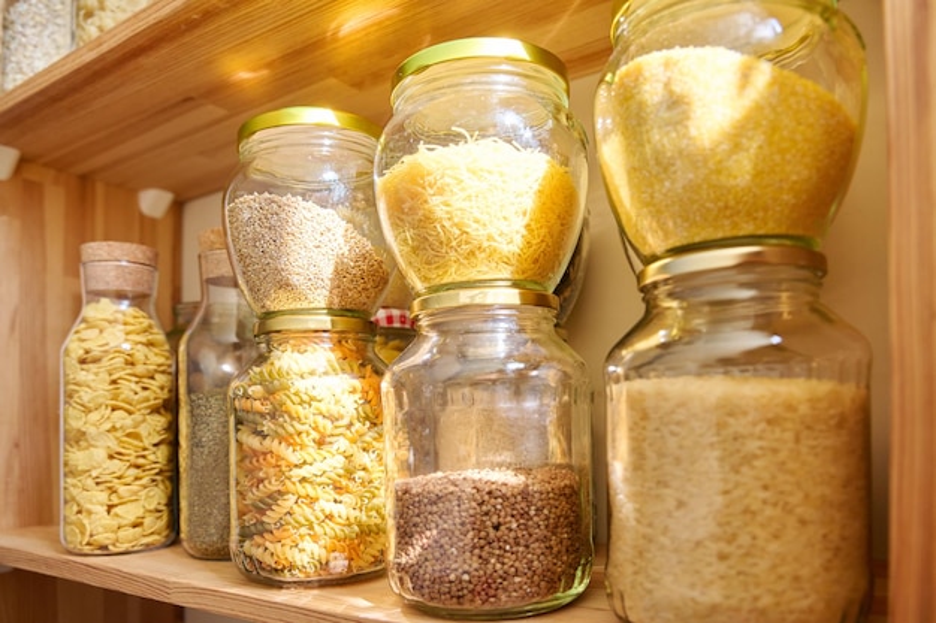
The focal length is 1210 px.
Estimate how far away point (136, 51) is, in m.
0.752
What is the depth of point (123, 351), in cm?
81.4
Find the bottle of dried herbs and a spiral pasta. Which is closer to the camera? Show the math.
Bottle of dried herbs: pixel (208, 399), depth ≈ 79.3 cm
Spiral pasta: pixel (308, 463), depth ≈ 66.6 cm
Comparison: 66.6 < 79.3
Closer: spiral pasta
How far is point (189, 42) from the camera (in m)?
0.739
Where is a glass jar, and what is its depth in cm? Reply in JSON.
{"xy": [489, 459], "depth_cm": 61.3}
